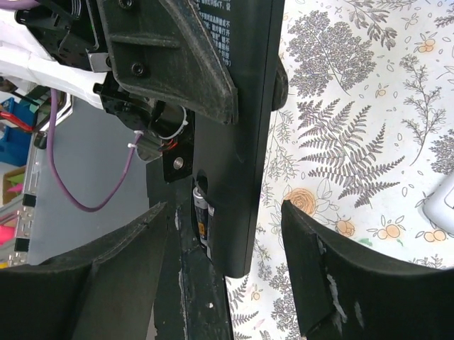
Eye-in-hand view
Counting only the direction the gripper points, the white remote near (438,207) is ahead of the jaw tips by 52 millimeters.
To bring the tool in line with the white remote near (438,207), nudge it right.
